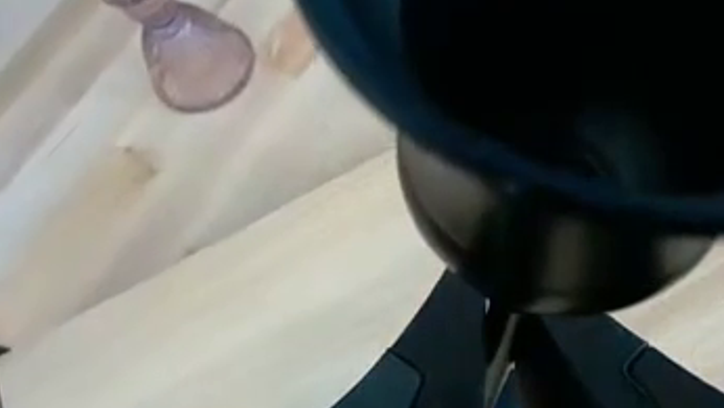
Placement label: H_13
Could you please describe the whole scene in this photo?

A dark, rounded, shiny object with a wide open rim fills the upper right, close to the camera, with black gripper parts below it. Behind it is a pale wooden surface with visible grain and knots. A small pinkish, see-through object sits near the upper left.

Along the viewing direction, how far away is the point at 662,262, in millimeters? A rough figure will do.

about 61 mm

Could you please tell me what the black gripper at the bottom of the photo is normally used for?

It is normally used for grasping and holding objects.

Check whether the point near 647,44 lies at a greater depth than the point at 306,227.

no

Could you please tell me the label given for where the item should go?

The label is H_13.

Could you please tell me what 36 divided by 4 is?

36 divided by 4 is 9.

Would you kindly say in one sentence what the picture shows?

The picture shows a close-up view from a gripper of a dark, open-rimmed object above a light wooden surface, with a small pink translucent item nearby.

